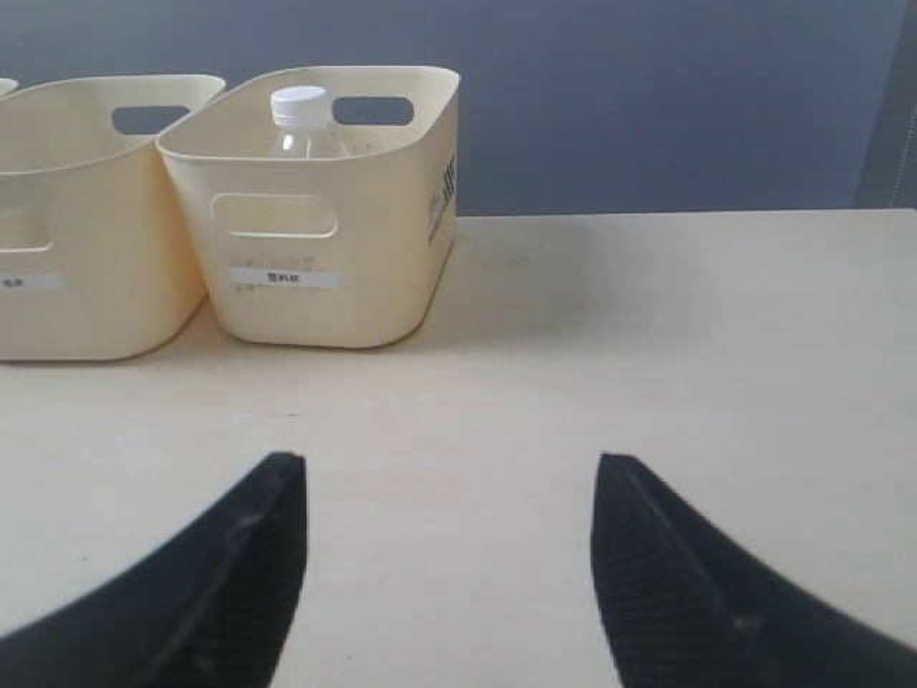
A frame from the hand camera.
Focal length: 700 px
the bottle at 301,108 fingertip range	40.6 centimetres
